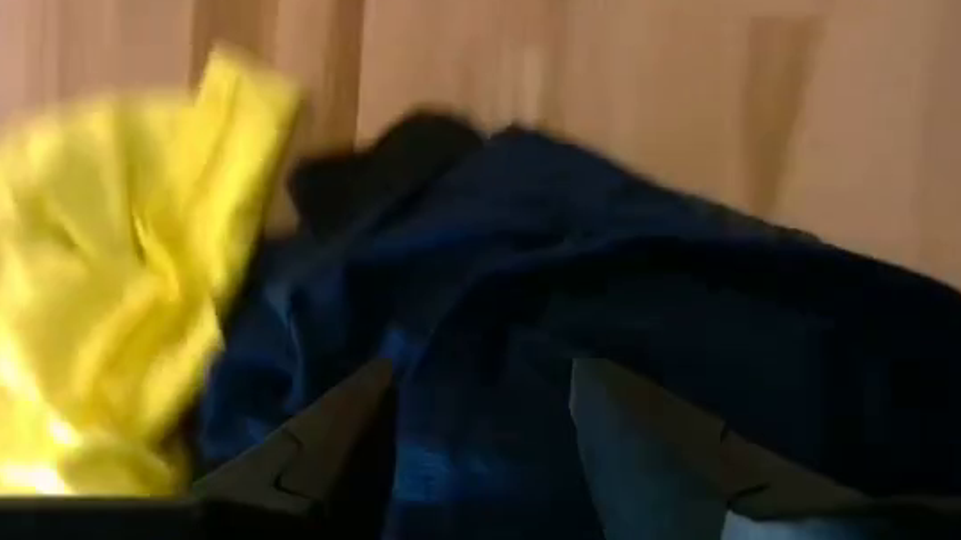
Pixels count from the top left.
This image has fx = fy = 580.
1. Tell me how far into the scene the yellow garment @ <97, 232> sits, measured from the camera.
About 26.1 cm.
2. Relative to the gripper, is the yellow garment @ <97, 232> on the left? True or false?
True.
